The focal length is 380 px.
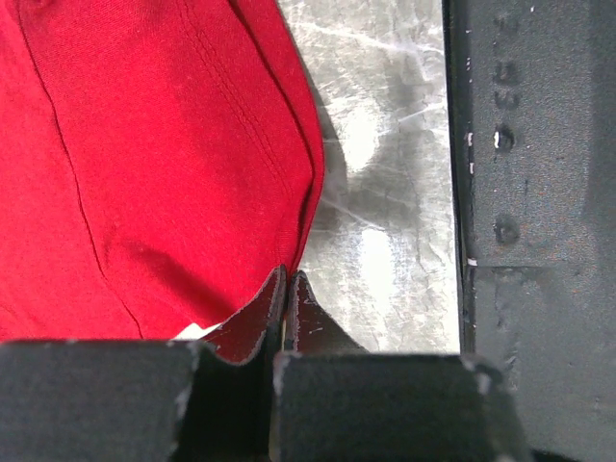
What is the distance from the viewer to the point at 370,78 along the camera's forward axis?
0.14 m

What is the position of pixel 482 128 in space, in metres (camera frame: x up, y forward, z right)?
(0.039, 0.138, 0.065)

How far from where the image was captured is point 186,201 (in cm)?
19.4

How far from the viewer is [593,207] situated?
0.14m

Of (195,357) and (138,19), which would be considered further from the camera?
(138,19)

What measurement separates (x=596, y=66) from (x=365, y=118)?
0.252 ft

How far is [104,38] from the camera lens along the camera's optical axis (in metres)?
0.17

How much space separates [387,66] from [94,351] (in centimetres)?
14.0

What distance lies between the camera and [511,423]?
0.098ft

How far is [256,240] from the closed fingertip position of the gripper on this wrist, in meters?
0.04

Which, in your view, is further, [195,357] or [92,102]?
[92,102]

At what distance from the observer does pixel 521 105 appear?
5.16 inches

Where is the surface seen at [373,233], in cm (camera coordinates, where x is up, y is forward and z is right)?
(0.0, 17.1, 3.0)

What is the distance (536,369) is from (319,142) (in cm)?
14.0

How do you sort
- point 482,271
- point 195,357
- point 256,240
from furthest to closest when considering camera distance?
point 256,240 → point 482,271 → point 195,357

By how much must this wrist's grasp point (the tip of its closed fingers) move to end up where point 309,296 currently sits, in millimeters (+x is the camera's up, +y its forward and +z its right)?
(-1, -38, 7)

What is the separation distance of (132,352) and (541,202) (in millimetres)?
152

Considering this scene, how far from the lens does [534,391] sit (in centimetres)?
17.2

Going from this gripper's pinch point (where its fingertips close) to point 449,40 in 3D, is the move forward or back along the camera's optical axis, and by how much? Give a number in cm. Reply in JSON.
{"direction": "back", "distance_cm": 1.8}

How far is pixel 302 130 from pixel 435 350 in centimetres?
12.3

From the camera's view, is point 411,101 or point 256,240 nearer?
point 411,101

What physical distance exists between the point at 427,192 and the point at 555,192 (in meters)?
0.05

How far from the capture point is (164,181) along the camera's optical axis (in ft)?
0.64

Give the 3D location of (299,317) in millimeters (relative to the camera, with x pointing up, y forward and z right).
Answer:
(-21, 95, -2)

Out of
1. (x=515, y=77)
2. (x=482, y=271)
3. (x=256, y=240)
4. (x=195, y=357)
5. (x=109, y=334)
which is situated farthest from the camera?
(x=109, y=334)

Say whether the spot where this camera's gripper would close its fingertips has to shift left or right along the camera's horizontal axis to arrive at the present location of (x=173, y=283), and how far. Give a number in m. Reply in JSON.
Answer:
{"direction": "left", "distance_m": 0.069}

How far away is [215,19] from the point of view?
0.506 feet
